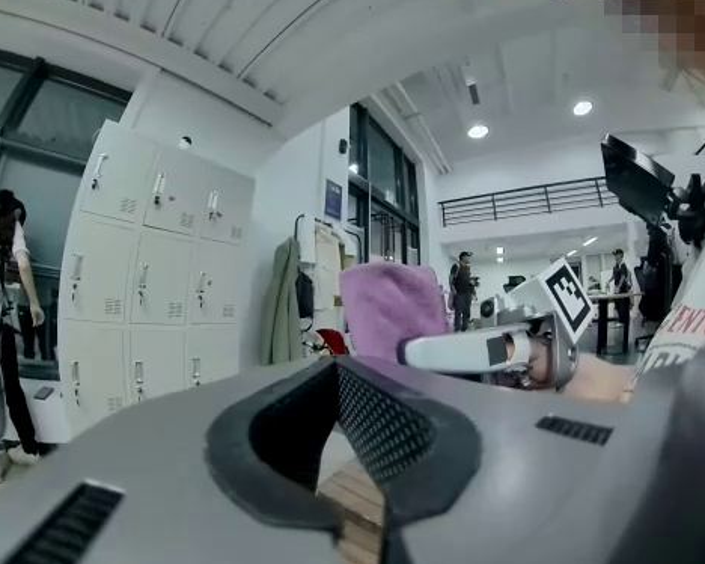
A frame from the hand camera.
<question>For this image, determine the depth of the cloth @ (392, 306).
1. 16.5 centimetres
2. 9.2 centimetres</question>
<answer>1.</answer>
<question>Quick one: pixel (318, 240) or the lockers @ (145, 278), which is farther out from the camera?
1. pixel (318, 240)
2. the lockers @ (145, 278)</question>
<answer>1.</answer>
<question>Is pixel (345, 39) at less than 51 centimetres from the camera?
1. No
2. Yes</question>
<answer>1.</answer>
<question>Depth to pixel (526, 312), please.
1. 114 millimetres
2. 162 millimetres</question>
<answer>2.</answer>
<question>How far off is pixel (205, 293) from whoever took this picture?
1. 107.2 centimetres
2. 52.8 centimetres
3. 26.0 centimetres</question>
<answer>1.</answer>
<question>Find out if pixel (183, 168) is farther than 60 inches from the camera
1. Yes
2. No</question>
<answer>2.</answer>
